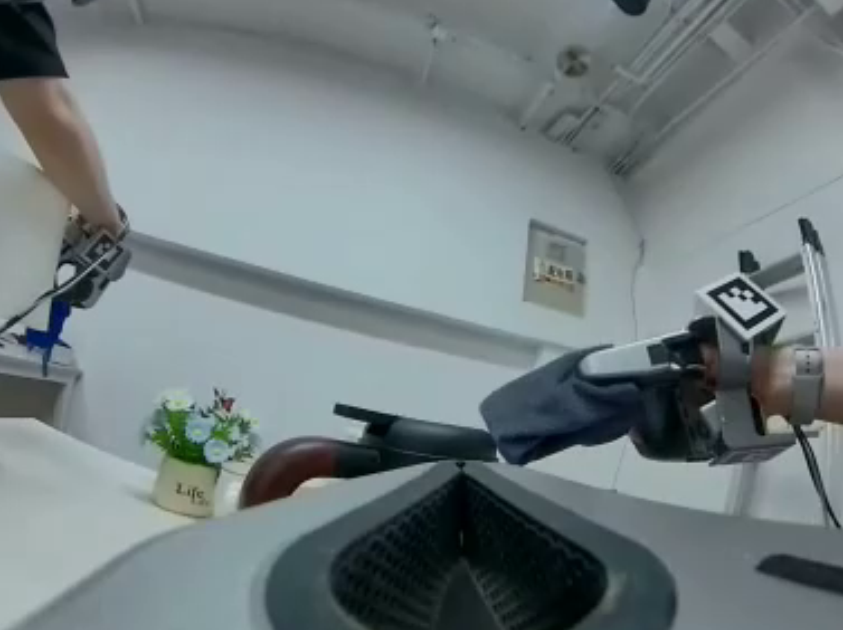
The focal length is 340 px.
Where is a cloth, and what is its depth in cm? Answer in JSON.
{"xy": [548, 409], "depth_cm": 26.1}
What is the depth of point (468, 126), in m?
2.203
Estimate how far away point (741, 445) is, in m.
0.199
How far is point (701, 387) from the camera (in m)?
0.245
